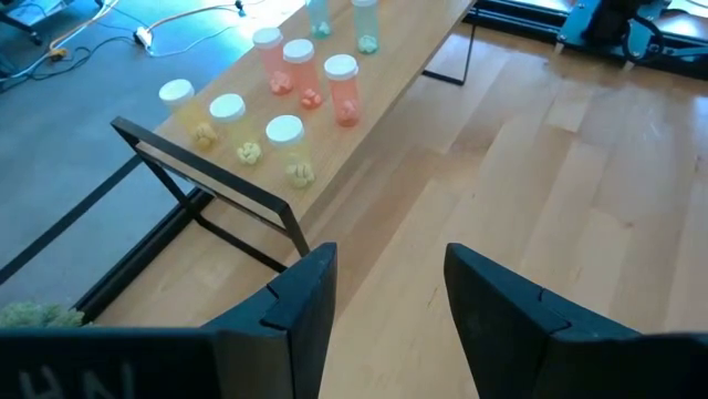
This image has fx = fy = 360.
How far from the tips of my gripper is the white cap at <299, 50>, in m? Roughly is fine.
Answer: approx. 0.27 m
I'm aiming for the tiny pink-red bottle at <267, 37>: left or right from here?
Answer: left
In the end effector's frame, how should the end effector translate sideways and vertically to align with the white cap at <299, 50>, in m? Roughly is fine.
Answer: left: 0.06 m and up: 0.07 m
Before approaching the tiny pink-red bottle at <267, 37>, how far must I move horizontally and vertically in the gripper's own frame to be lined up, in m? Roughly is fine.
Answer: left: 0.10 m and up: 0.09 m
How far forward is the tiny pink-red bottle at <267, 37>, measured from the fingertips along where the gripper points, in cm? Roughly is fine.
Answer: approx. 27 cm
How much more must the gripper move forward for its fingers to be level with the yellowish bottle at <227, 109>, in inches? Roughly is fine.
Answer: approx. 8 in
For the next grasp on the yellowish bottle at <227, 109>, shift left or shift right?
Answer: left
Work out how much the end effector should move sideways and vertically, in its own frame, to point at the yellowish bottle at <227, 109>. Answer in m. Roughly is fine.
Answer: left: 0.11 m and up: 0.03 m
